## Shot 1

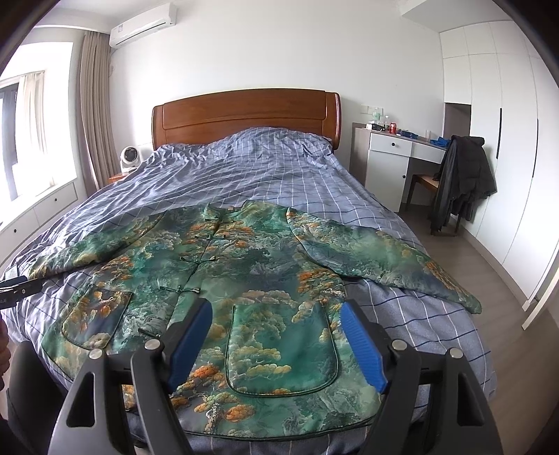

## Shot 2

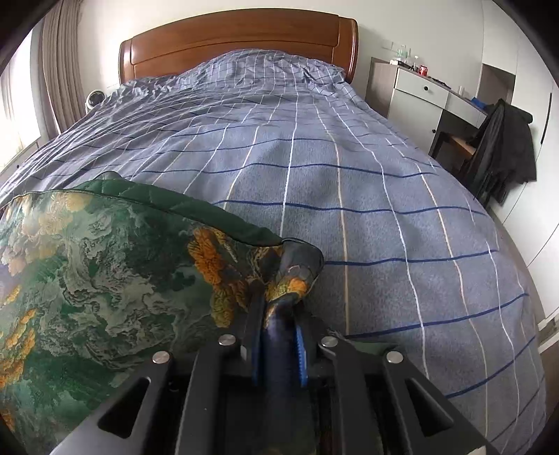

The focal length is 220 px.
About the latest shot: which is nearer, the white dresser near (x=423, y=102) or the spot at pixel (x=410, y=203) spot at pixel (x=410, y=203)
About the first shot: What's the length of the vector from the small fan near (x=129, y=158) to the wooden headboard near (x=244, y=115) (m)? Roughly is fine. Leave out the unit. 1.34
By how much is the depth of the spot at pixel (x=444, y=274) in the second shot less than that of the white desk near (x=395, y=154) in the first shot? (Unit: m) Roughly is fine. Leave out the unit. 1.40
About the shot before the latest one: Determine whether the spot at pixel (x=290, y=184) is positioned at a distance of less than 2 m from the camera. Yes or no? yes
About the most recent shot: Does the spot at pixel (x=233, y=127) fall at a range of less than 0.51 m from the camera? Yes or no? yes
